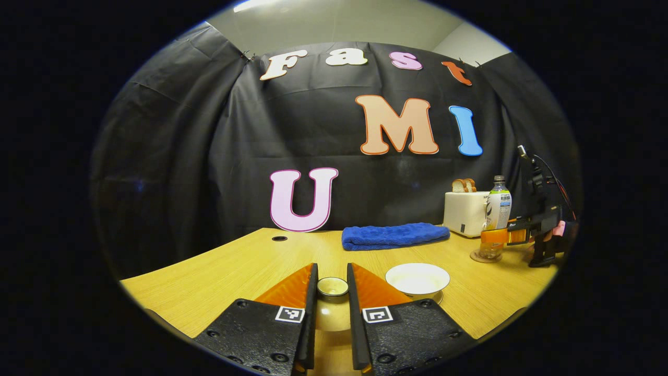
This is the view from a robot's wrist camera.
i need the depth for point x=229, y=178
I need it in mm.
645
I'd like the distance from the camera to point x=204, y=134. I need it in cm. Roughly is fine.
57
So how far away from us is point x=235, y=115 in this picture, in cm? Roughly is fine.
66
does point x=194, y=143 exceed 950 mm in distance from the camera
no
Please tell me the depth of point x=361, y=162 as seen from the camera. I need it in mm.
673
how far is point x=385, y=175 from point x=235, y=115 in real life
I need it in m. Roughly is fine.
0.80
